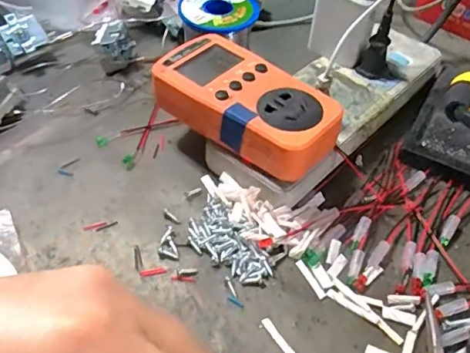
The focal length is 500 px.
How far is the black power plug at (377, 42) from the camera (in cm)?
39.4
